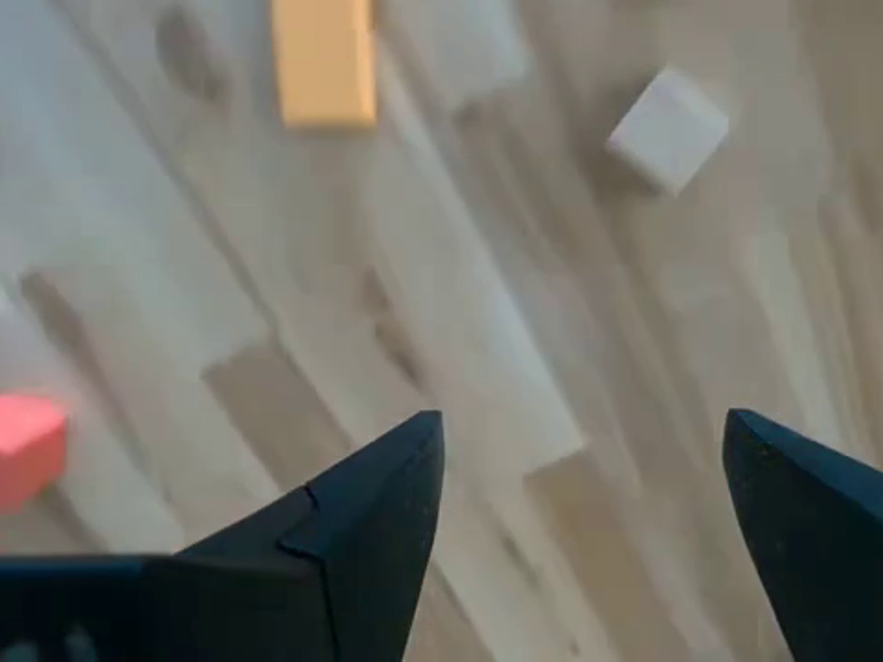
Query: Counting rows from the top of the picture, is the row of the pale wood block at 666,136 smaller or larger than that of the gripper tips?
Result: The row number is smaller for the pale wood block at 666,136.
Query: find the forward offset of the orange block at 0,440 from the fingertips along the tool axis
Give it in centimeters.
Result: 10 centimeters along the approach axis.
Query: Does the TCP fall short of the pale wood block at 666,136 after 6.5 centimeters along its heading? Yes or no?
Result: yes
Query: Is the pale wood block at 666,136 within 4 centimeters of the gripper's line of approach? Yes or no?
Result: no
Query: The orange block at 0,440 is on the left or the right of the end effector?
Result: Pretty sure it's left.
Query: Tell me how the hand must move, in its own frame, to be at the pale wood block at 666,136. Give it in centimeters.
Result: The gripper should go 4 centimeters right, 5 centimeters up and 12 centimeters forward.
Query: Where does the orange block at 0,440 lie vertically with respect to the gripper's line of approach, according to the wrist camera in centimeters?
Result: You need 6 centimeters down.
